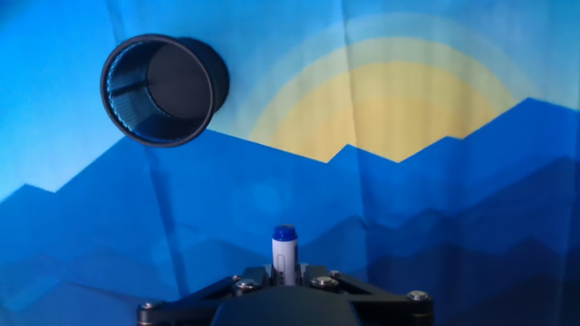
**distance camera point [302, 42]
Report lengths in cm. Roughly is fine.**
40

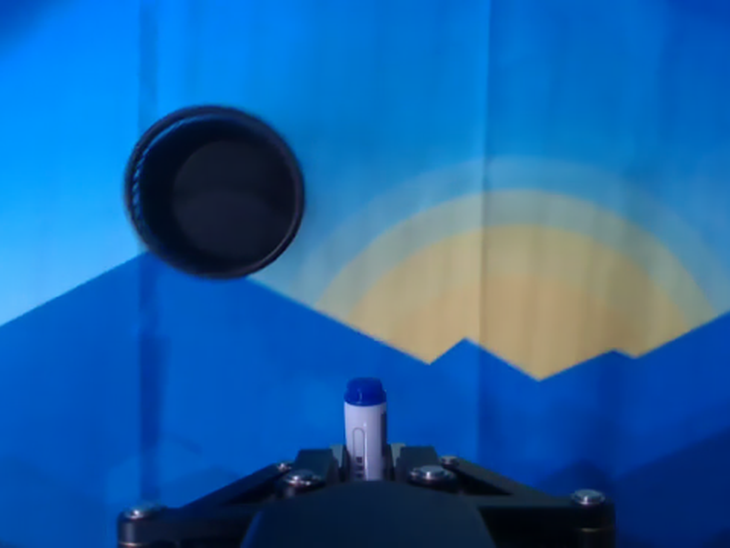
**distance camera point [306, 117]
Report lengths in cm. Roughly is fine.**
44

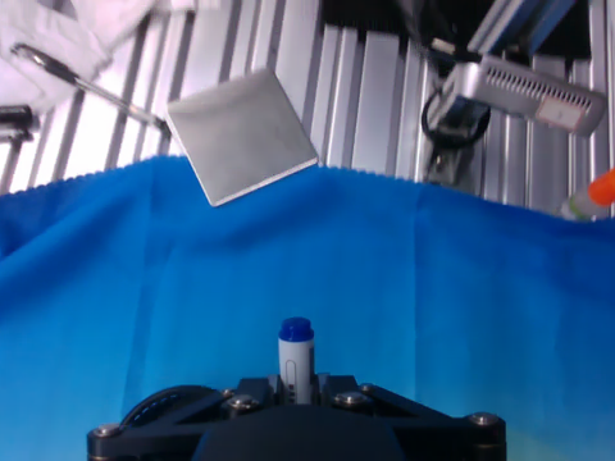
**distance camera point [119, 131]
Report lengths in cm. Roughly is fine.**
50

